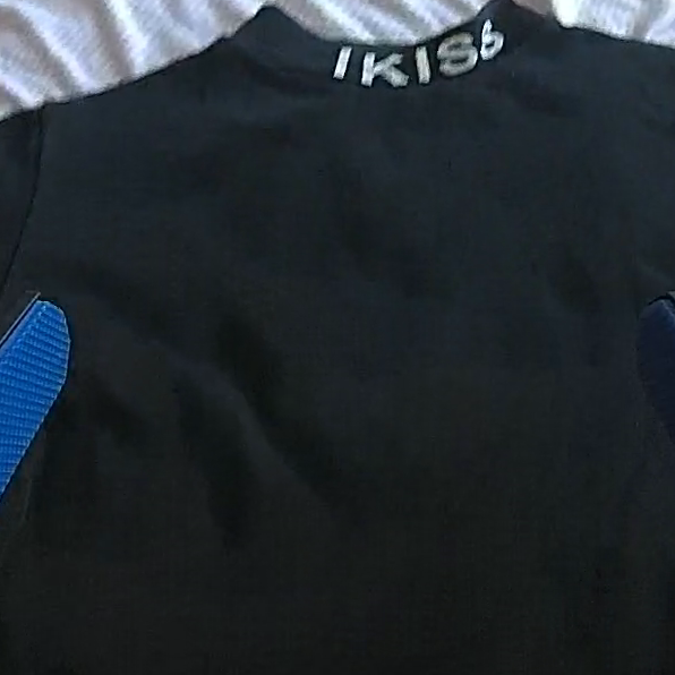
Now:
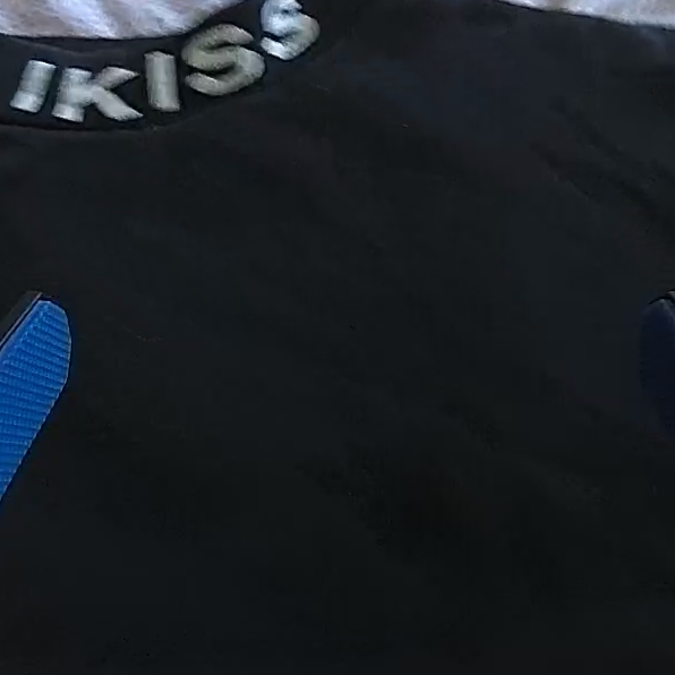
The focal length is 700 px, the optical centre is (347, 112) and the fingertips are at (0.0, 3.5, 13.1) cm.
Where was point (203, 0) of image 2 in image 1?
[428, 26]
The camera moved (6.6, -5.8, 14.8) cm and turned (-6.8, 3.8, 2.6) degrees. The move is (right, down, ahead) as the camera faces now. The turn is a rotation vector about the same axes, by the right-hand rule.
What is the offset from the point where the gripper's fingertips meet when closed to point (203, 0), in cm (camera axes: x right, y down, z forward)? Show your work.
In image 1: (428, 26)
Lens distortion: small
Corrected for the turn = (428, 26) rotated by (6.8, -3.8, -2.6) degrees = (377, -62)
Shift in x = 377 - 203 = 174 px
Pixels from centre = 377 - 347 = 30 px
Depth = (focal length × move right - pixels from centre × move ahead) / shift = (700 × 6.6 - 30 × 14.8) / 174 = (4620 - 444) / 174 = 4176 / 174 = 24.0 cm
Right of the camera = (x - centre x) × depth / focal length = (203 - 347) × 24.0 / 700 = -4.9 cm
Down from the camera = (y - centre y) × depth / focal length = (0 - 112) × 24.0 / 700 = -3.8 cm
From the fingertips = (right, down, depth) - fingertips = (-4.9, -3.8, 24.0) - (0.0, 3.5, 13.1) = (-4.9, -7.3, 10.9) cm
Between the fingers? no
